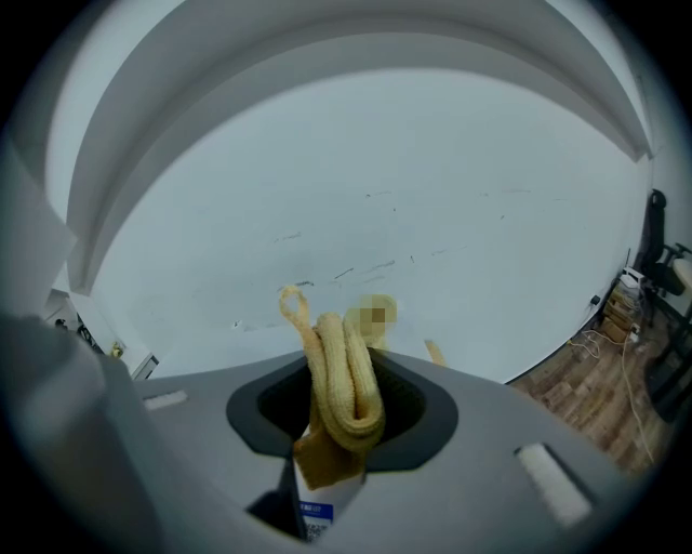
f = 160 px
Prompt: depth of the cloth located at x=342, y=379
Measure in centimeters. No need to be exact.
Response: Depth: 8 cm.

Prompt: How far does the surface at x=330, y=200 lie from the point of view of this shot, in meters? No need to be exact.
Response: It's 0.26 m away.

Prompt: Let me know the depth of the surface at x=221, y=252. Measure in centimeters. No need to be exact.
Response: Around 30 cm.

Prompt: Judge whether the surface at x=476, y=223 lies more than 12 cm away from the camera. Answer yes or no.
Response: Yes

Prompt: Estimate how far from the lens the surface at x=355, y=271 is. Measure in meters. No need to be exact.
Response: Approximately 0.32 m.

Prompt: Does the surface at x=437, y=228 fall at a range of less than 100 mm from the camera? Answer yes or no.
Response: No

